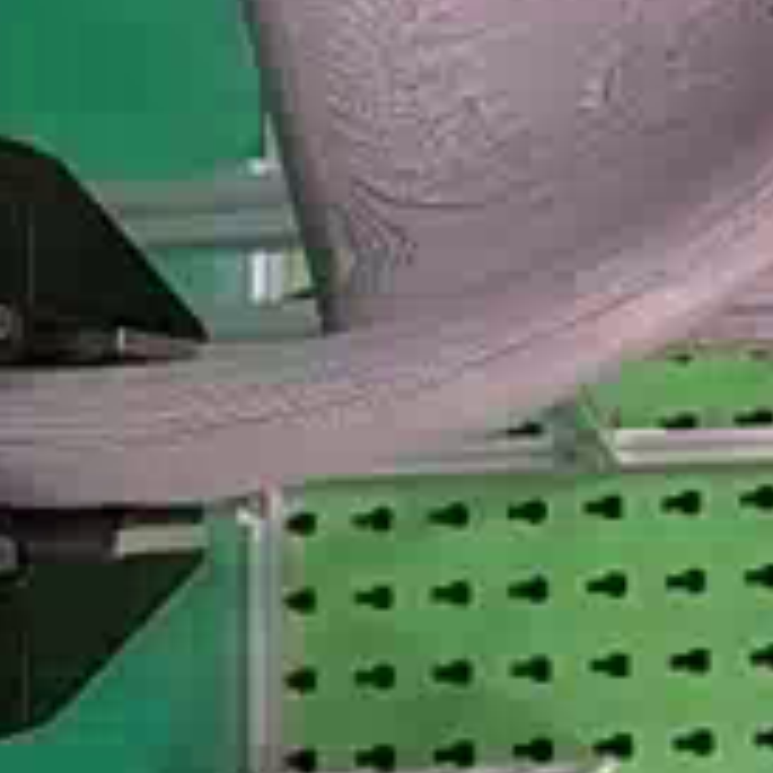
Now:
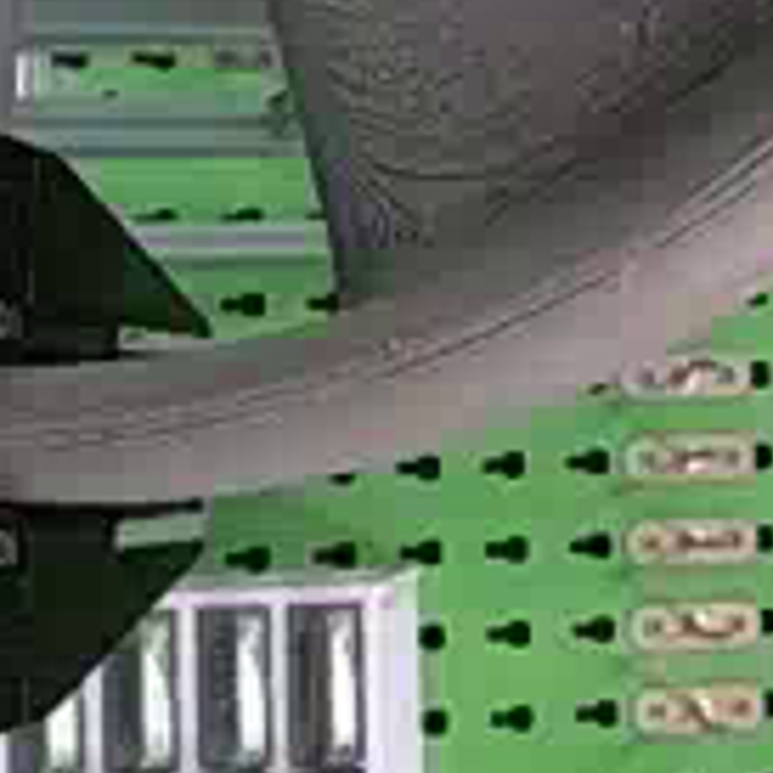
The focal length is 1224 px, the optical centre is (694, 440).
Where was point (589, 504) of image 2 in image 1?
[772, 698]
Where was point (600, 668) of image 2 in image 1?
out of view
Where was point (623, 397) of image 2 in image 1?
out of view
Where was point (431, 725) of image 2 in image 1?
out of view
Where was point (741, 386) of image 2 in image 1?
out of view
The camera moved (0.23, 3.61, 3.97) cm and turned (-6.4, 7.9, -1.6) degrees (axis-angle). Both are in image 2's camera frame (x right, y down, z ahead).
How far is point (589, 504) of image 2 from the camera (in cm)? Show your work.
In image 1: (772, 698)
Lens distortion: small
Without the rotation = (772, 698) rotated by (6.4, -7.9, 1.6) degrees = (598, 558)
Parallax in y = 558 - 504 = 54 px
Pixels from centre = 558 - 440 = 118 px
Depth = (focal length · move down - pixels from centre · move ahead) / parallax = (1224 · 3.61 - 118 · 3.97) / 54 = (4418.64 - 468.46) / 54 = 3950.18 / 54 = 73.2 cm
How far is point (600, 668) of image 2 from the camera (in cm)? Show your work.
In image 1: out of view, so can't triangulate
Estimated depth ≈ 71.8 cm
